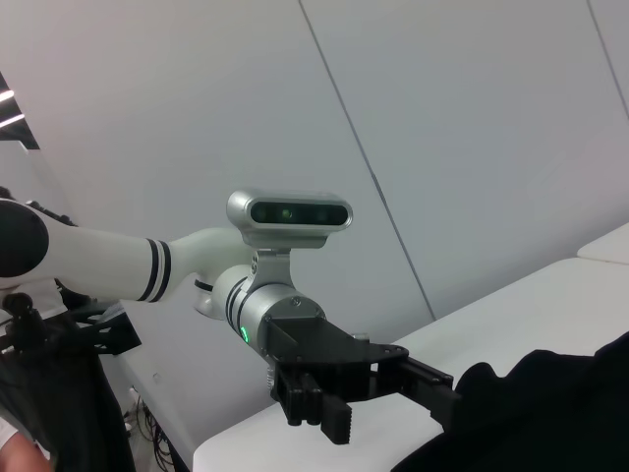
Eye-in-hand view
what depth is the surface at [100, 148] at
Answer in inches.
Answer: 31.9 in
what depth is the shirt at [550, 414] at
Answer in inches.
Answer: 19.6 in
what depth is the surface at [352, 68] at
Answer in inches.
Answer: 33.7 in
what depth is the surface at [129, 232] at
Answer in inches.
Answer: 32.8 in
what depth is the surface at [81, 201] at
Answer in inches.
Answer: 32.2 in
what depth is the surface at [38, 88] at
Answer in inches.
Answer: 31.1 in
